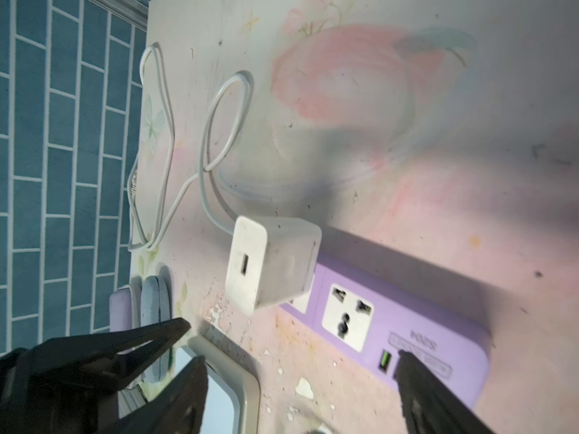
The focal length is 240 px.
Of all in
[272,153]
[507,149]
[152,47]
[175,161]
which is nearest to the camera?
[507,149]

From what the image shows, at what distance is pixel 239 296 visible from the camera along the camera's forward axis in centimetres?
15.9

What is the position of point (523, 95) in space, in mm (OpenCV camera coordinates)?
(133, -65, 137)

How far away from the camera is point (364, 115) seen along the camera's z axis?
0.653 ft

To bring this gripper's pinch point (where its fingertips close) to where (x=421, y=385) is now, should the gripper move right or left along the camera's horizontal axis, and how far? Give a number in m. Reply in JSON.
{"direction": "right", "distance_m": 0.038}

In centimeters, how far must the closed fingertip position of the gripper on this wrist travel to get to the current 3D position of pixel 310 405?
17.0

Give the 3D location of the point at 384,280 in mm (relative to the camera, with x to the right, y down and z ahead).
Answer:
(72, 45, 182)

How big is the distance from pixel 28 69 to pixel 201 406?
2.058 feet

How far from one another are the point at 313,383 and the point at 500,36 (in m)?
0.276

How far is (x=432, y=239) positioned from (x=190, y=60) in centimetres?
41.1

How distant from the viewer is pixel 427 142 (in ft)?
0.550

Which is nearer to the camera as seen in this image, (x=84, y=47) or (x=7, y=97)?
(x=7, y=97)

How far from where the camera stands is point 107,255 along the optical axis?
571mm

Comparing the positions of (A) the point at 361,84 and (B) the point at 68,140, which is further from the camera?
(B) the point at 68,140

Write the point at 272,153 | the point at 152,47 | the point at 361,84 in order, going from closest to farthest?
the point at 361,84, the point at 272,153, the point at 152,47

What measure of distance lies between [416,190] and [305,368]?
0.178 metres

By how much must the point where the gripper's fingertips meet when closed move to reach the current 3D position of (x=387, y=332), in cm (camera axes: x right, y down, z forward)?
(5.9, 1.5, 5.9)

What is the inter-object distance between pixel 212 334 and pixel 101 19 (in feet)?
1.970

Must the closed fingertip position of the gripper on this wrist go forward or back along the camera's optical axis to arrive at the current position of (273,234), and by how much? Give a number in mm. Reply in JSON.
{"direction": "forward", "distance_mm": 53}

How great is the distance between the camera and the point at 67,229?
20.17 inches

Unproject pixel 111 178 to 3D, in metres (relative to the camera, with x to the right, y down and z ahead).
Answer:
(-0.393, -0.079, 0.552)

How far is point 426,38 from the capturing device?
0.563 feet

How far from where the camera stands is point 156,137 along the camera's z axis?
1.514ft

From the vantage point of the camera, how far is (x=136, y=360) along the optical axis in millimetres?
165

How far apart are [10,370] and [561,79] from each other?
0.312m

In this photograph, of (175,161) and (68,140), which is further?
(68,140)

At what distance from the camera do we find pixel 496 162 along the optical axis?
143 mm
